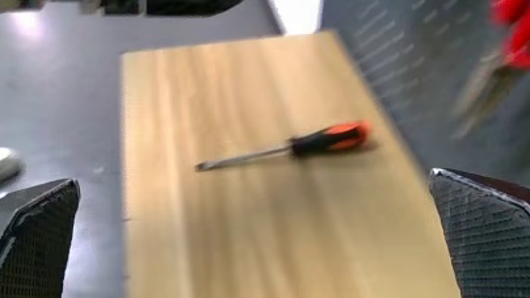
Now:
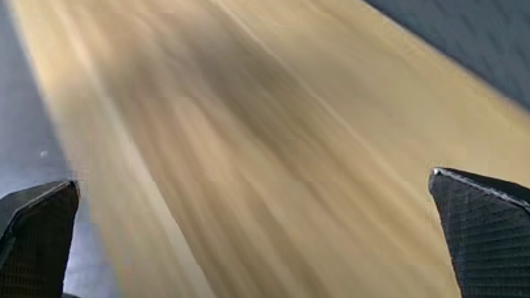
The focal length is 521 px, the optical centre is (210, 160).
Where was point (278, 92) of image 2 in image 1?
[332, 267]
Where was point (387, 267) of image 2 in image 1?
out of view
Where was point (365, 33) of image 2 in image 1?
[430, 237]
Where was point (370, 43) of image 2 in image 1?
[432, 251]
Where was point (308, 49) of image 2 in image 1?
[373, 232]
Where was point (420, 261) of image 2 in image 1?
out of view
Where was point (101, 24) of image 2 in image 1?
[195, 126]
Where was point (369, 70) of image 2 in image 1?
[422, 278]
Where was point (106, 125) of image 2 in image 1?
[170, 235]
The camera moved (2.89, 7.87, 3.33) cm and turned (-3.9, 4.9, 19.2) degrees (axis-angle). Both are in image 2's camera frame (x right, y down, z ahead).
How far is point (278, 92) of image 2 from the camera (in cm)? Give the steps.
In image 1: (332, 267)
Lens distortion: small
Corrected for the turn = (332, 267) rotated by (3.9, -4.9, -19.2) degrees = (307, 192)
Disparity in y = 192 - 92 = 100 px
Pixels from centre = 192 - 160 = 32 px
Depth = (focal length × move down - pixels from centre × move ahead) / disparity = (521 × 7.87 - 32 × 3.33) / 100 = (4100.27 - 106.56) / 100 = 3993.71 / 100 = 39.9 cm
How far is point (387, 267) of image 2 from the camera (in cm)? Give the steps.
In image 1: out of view, so can't triangulate
Estimated depth ≈ 28.8 cm
